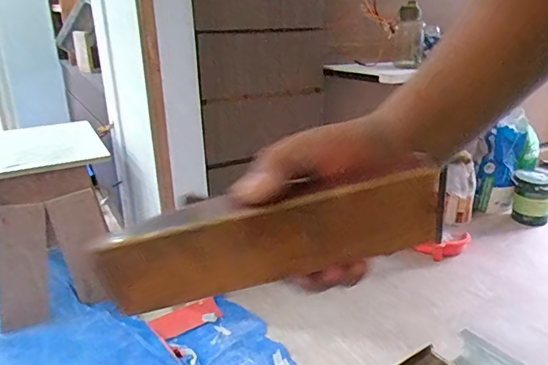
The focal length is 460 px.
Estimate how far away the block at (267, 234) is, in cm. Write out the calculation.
Endpoints: (96, 274), (443, 192)
Real size: about 20.6 cm
Size in the image = sqrt((443 - 96)^2 + (274 - 192)^2) = 357 px
Depth = focal length * real size / size in the image = 460 * 20.6 / 357 = 26.5 cm
